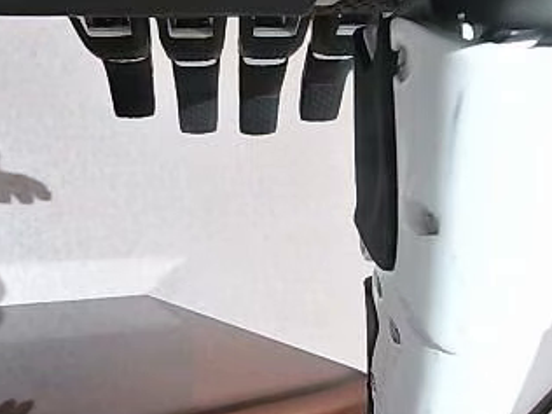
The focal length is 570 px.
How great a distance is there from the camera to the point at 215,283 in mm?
767

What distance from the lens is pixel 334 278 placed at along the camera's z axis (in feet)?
2.990

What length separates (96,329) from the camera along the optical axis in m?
0.511

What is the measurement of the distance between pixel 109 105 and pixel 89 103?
0.082 ft

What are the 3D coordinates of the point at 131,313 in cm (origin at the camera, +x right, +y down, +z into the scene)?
(-15.0, 11.0, 58.1)

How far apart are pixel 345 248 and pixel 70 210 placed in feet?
1.505

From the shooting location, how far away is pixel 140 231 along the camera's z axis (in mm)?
704

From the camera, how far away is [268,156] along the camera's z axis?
85.5cm

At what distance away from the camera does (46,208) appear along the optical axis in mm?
630

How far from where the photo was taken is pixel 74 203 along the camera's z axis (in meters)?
0.652

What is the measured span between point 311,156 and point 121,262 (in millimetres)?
370

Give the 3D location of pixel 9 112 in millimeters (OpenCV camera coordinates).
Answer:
(-305, -107, 615)

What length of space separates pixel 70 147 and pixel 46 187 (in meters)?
0.058

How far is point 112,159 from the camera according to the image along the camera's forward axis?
0.691 m

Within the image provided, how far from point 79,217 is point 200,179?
18.0 centimetres

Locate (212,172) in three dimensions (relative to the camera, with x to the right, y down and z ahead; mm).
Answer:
(-92, -50, 785)

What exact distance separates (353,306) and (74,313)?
1.623 ft

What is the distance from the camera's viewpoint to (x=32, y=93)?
635 mm
